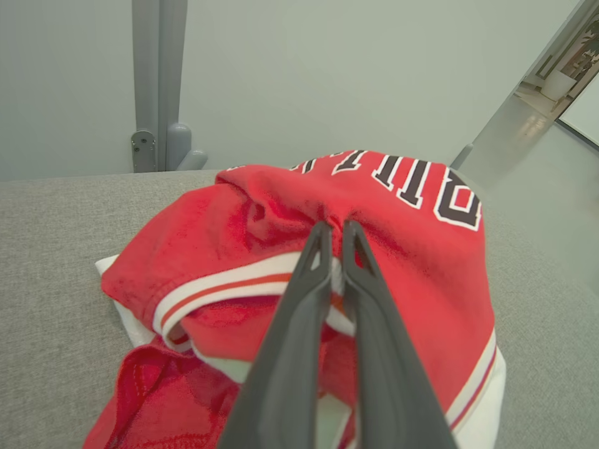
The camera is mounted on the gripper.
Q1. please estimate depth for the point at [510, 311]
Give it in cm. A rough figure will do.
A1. ~30 centimeters

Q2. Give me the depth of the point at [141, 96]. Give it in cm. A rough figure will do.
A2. ~50 centimeters

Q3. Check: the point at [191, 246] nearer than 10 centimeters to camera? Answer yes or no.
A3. No

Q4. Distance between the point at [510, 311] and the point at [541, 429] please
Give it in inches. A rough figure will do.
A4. ~4 inches

